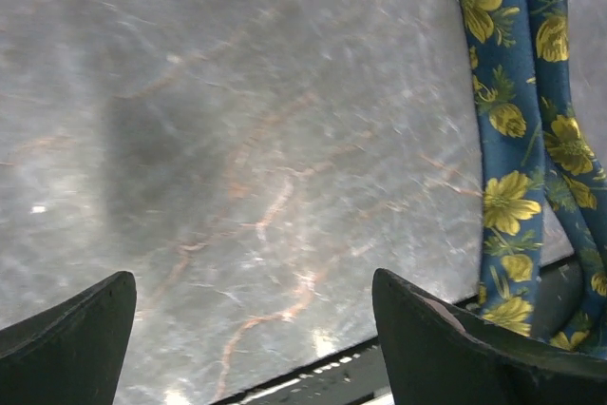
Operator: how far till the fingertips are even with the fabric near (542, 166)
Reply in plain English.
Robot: Around 11.0 cm forward.
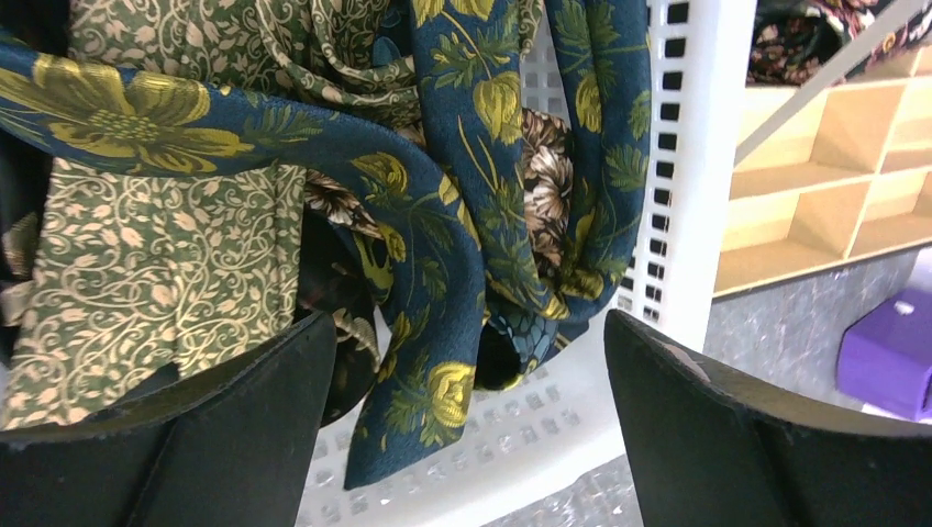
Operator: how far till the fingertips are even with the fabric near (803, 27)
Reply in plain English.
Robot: Around 13.2 cm forward.
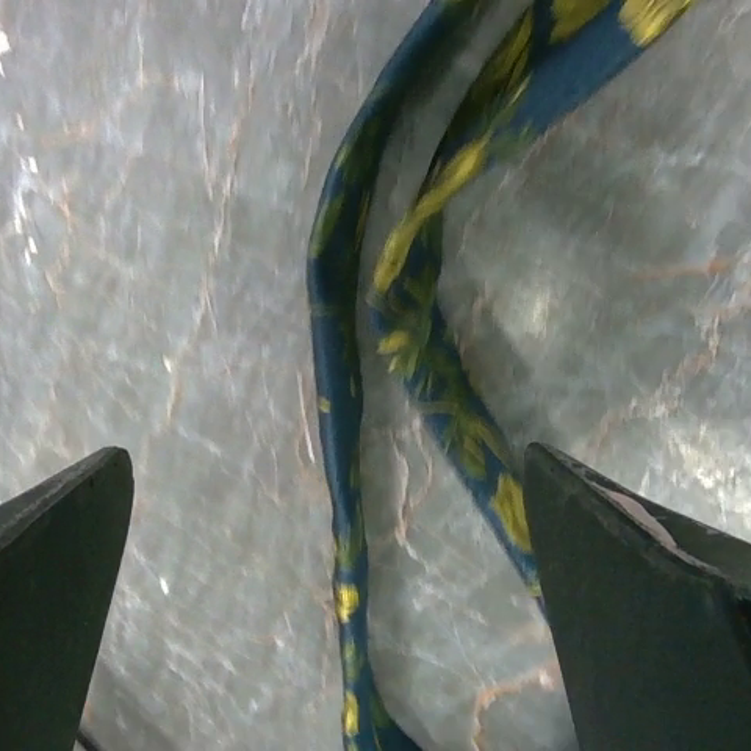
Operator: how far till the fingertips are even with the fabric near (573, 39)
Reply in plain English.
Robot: Around 7.7 cm forward.
